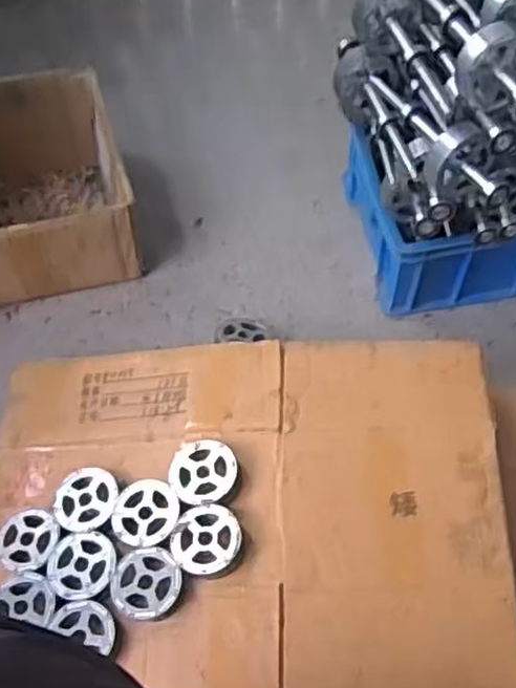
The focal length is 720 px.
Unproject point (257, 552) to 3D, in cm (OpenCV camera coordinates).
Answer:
(-0.1, 23.1, 77.4)

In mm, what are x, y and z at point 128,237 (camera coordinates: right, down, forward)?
(-180, -143, 1054)

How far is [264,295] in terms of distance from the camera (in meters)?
1.104

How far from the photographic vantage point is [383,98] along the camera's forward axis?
93.2 centimetres

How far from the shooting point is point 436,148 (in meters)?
0.829

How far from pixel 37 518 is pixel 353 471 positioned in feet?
1.229

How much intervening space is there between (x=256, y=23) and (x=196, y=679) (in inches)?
52.89

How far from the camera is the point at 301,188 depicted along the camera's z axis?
3.947ft

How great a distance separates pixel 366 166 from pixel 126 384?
44.7 centimetres

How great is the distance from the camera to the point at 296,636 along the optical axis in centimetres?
72.9

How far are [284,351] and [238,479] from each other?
191 mm

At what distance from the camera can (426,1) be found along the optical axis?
2.980 feet

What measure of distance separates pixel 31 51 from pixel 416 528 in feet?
4.230

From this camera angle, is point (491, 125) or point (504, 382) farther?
point (504, 382)

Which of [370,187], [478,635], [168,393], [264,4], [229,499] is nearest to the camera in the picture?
[478,635]

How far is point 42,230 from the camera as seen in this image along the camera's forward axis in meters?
1.016

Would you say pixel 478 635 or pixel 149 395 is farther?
pixel 149 395

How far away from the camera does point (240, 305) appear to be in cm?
109.7

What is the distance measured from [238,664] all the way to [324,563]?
0.464 ft

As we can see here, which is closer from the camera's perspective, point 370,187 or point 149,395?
point 149,395

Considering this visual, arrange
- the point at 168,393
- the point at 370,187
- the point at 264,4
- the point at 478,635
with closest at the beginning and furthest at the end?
the point at 478,635, the point at 168,393, the point at 370,187, the point at 264,4

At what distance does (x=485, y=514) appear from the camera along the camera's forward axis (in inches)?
31.04

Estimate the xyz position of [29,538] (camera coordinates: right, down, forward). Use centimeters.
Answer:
(-26.5, 22.8, 82.7)
